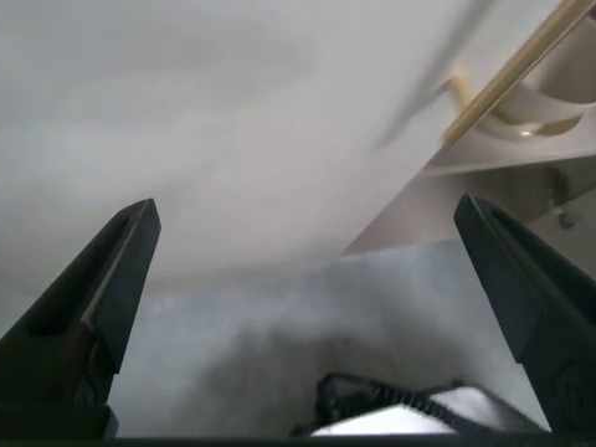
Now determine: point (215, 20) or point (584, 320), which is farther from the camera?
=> point (215, 20)
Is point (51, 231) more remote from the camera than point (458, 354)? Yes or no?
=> no
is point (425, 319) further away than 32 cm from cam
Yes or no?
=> yes
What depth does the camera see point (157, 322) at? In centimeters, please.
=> 69.3
